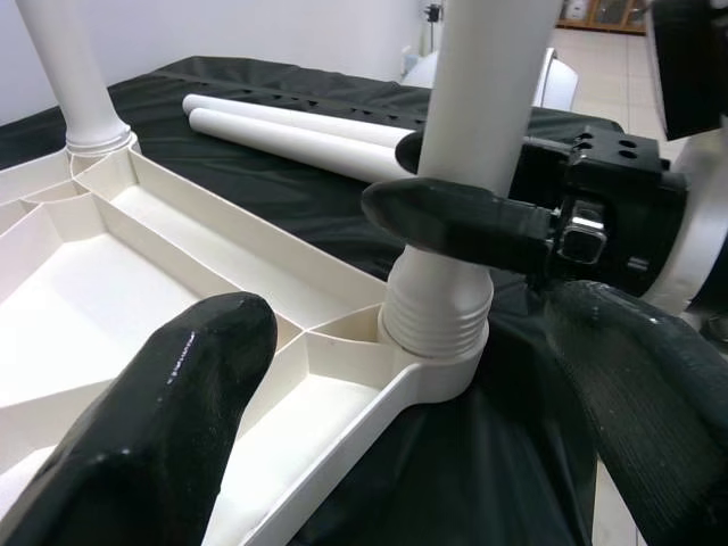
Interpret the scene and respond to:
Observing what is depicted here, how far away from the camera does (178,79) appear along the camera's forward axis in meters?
0.56

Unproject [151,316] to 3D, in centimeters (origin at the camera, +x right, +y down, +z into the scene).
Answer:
(-12.5, 2.5, 26.6)

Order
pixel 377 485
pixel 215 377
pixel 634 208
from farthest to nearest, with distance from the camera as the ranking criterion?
pixel 377 485, pixel 634 208, pixel 215 377

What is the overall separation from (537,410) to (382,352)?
0.250ft

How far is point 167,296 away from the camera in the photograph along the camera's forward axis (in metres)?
0.28

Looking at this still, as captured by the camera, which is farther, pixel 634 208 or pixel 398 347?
pixel 398 347

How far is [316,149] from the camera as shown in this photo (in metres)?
0.37

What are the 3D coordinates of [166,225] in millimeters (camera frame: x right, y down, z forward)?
(-149, -35, 340)

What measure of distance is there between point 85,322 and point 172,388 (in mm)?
242

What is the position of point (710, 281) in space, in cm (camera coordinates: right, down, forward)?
(10.6, 0.3, 14.2)

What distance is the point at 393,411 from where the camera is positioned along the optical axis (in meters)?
0.20

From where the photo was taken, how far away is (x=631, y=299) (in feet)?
0.27

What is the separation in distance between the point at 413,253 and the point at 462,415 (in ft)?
0.27

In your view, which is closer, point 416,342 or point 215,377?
point 215,377

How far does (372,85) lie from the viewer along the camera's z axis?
21.33 inches

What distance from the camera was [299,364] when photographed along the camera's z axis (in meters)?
0.22

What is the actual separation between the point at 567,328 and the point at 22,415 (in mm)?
200

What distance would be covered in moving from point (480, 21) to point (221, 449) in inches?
5.46

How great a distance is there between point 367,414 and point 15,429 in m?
0.14

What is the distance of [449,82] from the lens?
153mm

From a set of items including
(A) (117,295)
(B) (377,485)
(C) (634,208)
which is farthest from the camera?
(A) (117,295)

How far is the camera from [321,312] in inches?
10.28

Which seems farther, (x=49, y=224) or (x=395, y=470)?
(x=49, y=224)
